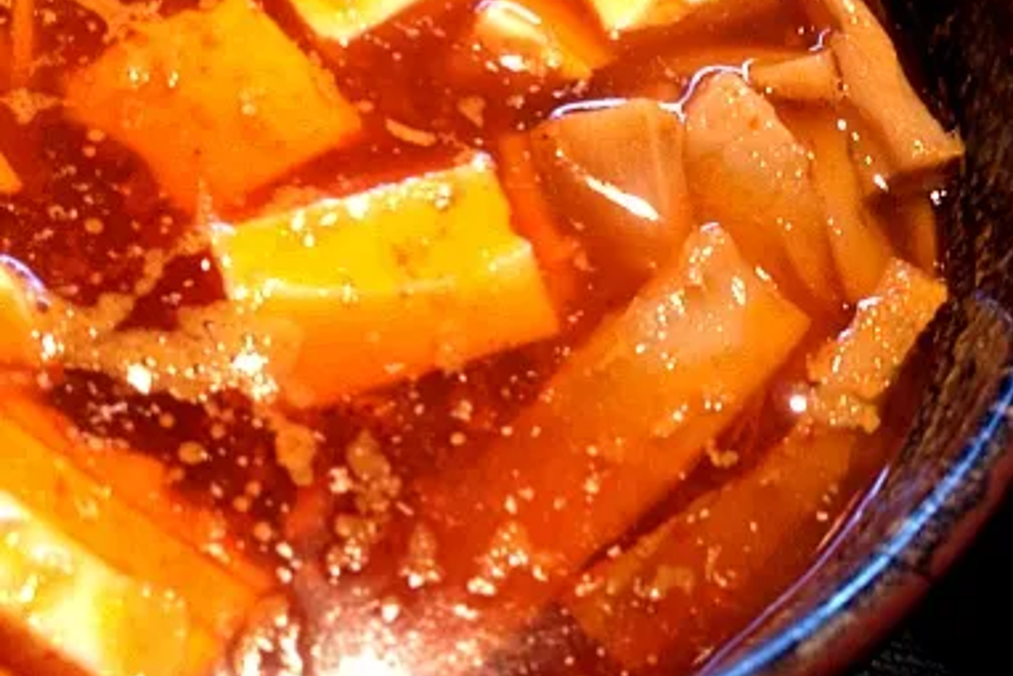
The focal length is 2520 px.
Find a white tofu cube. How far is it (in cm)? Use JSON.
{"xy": [388, 282], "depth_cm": 20.4}
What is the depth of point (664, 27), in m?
0.235
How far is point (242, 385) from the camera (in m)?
0.198
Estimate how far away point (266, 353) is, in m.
0.199
